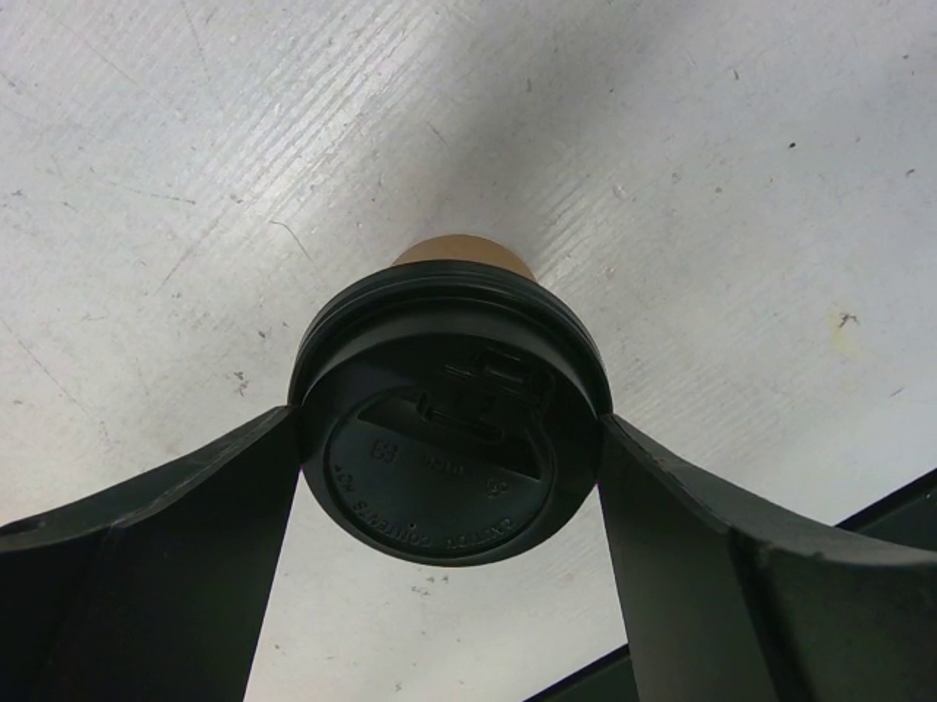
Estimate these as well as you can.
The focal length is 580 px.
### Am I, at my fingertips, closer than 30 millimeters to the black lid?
Yes

